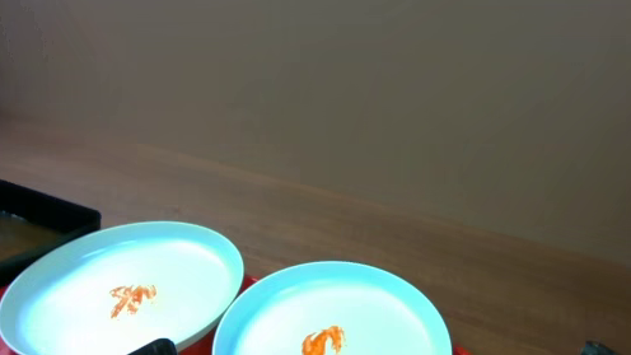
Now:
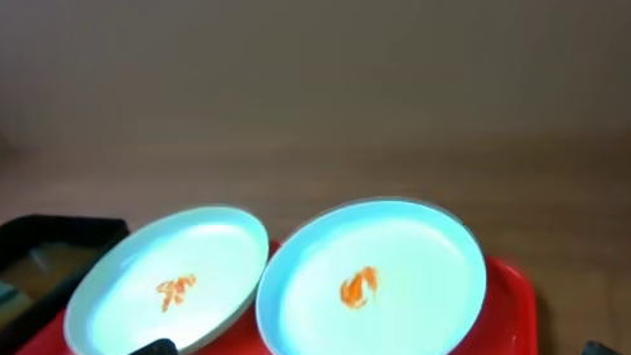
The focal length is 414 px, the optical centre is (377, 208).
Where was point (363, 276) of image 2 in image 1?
[329, 334]
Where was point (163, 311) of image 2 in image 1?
[112, 316]
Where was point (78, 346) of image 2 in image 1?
[4, 332]
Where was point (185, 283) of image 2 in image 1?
[143, 293]
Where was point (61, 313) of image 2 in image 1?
[0, 291]
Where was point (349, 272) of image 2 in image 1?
[316, 327]
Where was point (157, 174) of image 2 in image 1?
[141, 177]
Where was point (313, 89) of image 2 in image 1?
[321, 142]
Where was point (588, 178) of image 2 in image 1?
[557, 295]
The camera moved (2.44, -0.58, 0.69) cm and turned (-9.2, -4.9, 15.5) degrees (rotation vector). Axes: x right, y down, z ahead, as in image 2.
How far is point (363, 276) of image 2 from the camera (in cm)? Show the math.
Match in image 1: (329, 334)
Lens distortion: small
Corrected for the turn = (329, 334) rotated by (9.2, 4.9, -15.5) degrees = (391, 268)
Disparity in x = 391 − 363 = 28 px
Pixels from centre = 391 − 377 = 14 px
Depth = (focal length × move right − pixels from centre × move ahead) / disparity = (414 × 2.44 − 14 × 0.69) / 28 = (1010.16 − 9.66) / 28 = 1000.5 / 28 = 35.7 cm
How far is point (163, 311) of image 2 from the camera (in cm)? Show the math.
Match in image 1: (112, 316)
Lens distortion: small
Corrected for the turn = (112, 316) rotated by (9.2, 4.9, -15.5) degrees = (194, 301)
Disparity in x = 194 − 163 = 31 px
Pixels from centre = 194 − 377 = -183 px
Depth = (focal length × move right − pixels from centre × move ahead) / disparity = (414 × 2.44 − (-183) × 0.69) / 31 = (1010.16 − (-126.27)) / 31 = 1136.43 / 31 = 36.7 cm
